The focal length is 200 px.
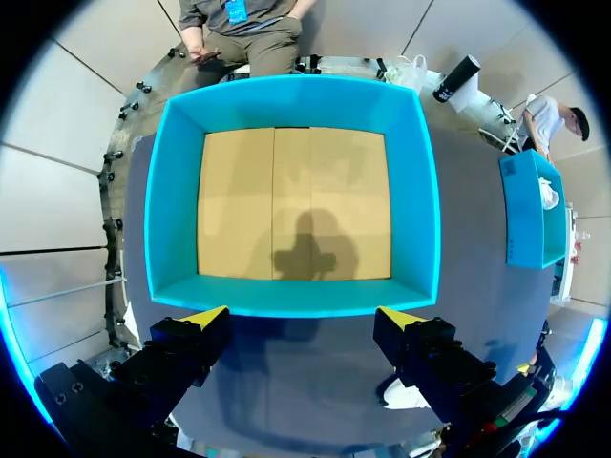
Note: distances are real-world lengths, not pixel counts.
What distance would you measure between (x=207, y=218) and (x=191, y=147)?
13.5cm

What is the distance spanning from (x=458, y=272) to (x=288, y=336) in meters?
0.387

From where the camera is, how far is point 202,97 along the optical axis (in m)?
0.224

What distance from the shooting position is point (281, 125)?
0.334m

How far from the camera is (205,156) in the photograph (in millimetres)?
339

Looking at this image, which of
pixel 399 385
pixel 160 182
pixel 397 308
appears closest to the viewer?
pixel 397 308

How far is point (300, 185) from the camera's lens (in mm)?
342

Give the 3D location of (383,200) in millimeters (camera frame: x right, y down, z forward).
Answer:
(144, -59, 344)

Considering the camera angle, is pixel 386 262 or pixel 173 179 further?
pixel 386 262

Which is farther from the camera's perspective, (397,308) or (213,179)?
(213,179)

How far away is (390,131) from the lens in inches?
12.14

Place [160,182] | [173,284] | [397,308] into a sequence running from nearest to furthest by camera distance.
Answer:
[397,308]
[160,182]
[173,284]

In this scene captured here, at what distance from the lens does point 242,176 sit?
34.1 centimetres

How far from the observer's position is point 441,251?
13.62 inches

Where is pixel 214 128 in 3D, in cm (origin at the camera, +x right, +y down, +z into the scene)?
(-17.2, -20.2, 32.3)

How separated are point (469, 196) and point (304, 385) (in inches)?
22.13

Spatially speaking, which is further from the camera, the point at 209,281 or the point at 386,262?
the point at 386,262

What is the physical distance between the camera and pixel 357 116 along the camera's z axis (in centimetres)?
29.6

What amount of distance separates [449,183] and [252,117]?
0.418 meters

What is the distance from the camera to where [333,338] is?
1.131ft

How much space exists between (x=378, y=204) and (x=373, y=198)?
0.044ft

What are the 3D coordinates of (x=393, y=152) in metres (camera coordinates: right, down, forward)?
(0.159, -0.144, 0.311)

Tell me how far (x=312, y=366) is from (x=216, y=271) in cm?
26.8
